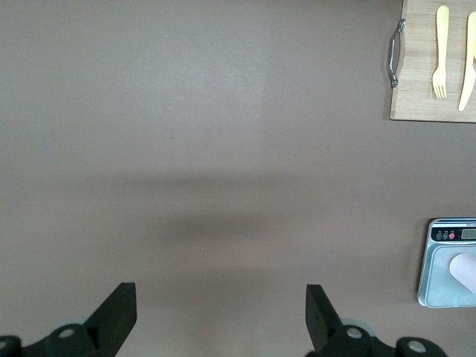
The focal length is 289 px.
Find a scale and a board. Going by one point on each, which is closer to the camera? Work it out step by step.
Scale: pixel (439, 286), depth ~ 60.9 cm
Board: pixel (420, 82), depth ~ 54.3 cm
Comparison: 54.3 < 60.9
Closer to the camera: board
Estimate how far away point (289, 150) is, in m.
0.552
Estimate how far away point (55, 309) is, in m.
0.567
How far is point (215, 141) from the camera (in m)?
0.534
